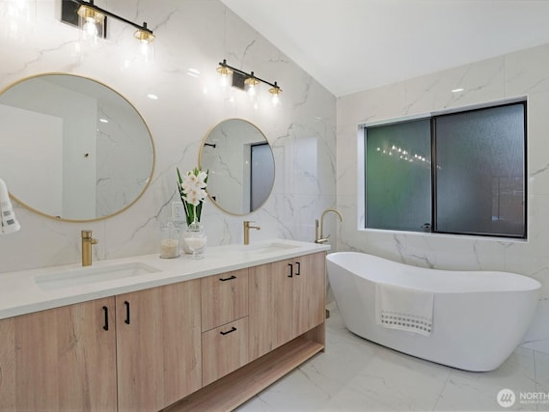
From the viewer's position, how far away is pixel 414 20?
237 cm

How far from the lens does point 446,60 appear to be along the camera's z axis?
277 cm

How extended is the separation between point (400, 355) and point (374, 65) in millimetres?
2723

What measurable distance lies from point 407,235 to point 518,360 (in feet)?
4.33

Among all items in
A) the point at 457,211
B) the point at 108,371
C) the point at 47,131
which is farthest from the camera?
the point at 457,211

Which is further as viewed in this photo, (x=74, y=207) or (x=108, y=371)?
(x=74, y=207)

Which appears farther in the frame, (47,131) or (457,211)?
(457,211)

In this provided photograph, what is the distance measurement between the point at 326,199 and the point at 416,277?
126 cm

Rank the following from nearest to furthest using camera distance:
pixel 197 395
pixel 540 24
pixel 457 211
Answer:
pixel 197 395, pixel 540 24, pixel 457 211

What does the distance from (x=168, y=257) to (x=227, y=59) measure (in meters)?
1.65

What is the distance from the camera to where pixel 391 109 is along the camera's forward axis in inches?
128

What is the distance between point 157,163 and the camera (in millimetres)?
1990

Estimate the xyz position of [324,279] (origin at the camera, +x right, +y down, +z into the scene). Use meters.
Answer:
(0.42, 0.61, 2.47)

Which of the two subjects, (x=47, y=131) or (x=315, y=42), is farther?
(x=315, y=42)

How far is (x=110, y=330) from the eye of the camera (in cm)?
125

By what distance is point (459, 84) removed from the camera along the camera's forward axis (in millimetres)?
2821

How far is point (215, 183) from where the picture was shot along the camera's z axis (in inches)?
92.9

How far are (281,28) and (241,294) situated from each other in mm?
2295

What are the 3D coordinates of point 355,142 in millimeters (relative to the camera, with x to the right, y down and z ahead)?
(972, -763, 3521)

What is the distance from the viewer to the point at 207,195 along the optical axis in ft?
7.55

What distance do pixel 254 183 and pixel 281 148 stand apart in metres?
0.51

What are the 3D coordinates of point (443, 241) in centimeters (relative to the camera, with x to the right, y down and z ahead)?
(167, 35, 290)

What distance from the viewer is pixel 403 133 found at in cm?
341
